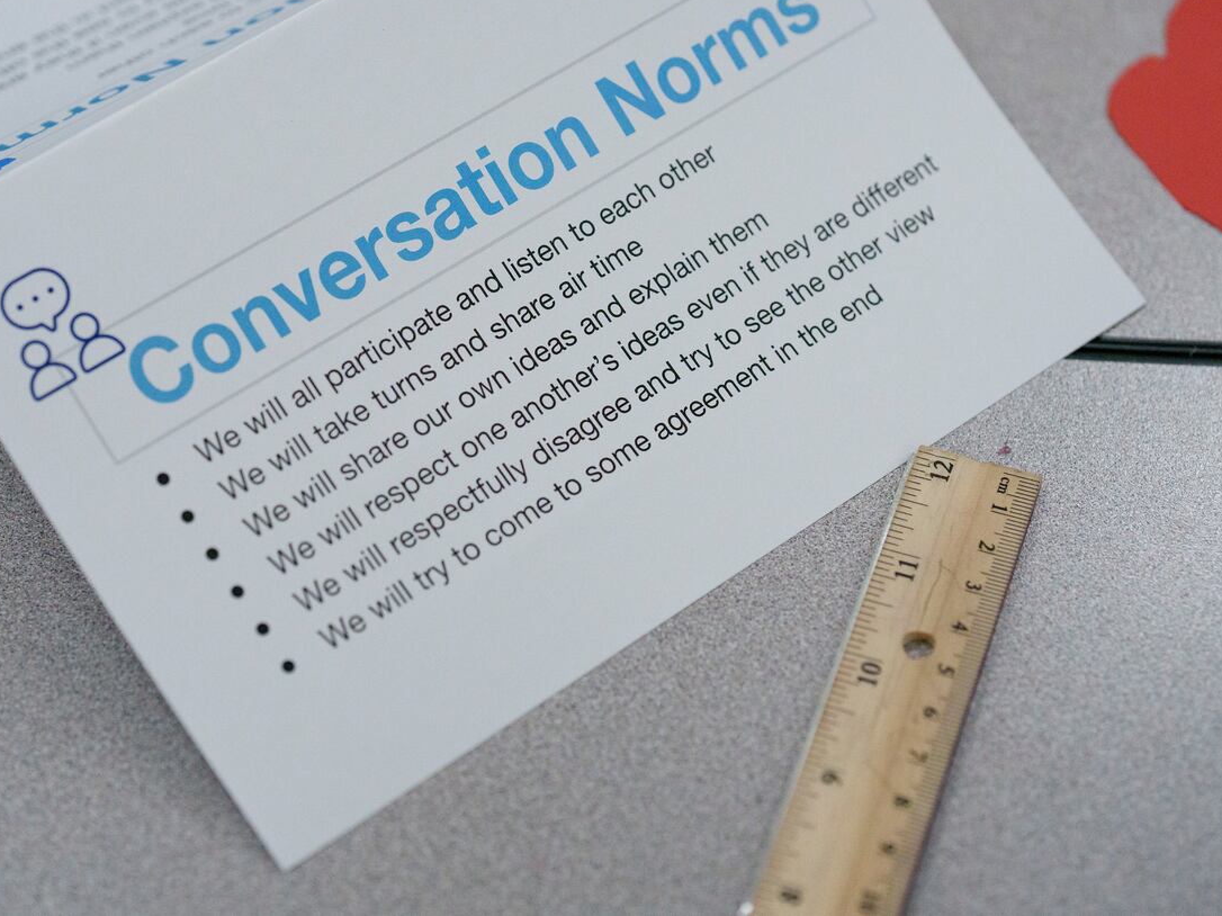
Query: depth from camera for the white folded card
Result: 38.7 centimeters
